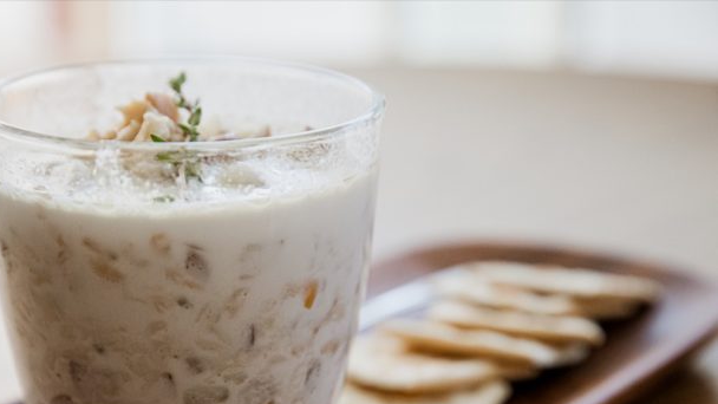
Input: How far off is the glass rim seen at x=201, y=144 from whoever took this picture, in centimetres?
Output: 34.6 centimetres.
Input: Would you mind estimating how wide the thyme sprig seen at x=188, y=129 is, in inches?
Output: 0.4 inches.
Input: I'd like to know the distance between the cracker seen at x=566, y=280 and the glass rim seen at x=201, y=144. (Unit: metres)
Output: 0.210 metres.
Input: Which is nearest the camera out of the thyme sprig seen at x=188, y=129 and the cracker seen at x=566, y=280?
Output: The thyme sprig.
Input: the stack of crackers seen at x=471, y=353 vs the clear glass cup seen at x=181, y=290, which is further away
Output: The stack of crackers.
